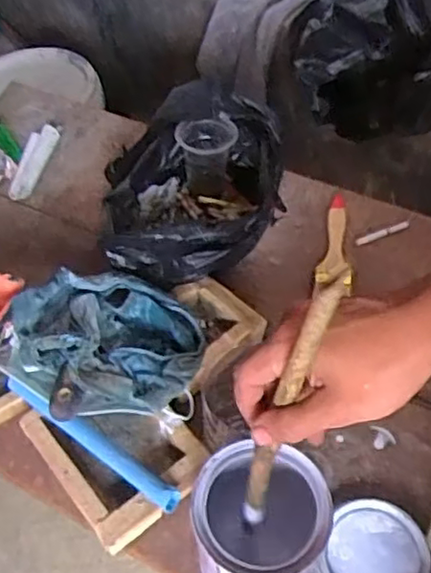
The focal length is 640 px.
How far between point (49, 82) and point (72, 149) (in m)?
0.513

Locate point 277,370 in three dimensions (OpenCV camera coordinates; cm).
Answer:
(3.6, 4.9, 37.6)

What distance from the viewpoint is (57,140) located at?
2.830 feet

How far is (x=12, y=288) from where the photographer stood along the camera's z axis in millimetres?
656

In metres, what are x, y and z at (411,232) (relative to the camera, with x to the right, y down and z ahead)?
(0.225, -0.062, 0.747)

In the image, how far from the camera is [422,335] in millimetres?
347

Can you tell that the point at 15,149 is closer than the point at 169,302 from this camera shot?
No

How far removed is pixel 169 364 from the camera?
2.019 feet

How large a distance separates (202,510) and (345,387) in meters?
0.188

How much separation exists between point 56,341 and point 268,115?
1.132 feet

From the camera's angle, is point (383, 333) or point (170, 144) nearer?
point (383, 333)

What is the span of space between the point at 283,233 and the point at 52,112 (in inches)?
14.78

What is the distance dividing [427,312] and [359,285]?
0.397 meters

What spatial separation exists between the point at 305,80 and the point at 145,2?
2.102 ft

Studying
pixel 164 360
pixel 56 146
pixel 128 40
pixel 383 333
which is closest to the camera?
pixel 383 333

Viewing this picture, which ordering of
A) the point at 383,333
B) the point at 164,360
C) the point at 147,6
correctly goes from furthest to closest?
the point at 147,6 > the point at 164,360 > the point at 383,333

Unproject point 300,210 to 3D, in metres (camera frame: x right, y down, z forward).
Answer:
(0.103, -0.092, 0.780)

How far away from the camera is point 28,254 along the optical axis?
79.2 centimetres

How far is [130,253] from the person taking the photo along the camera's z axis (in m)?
0.670

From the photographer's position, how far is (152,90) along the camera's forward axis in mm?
1426

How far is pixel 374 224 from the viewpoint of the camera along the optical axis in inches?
29.90

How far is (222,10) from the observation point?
1037 mm

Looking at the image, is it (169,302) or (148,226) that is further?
(148,226)
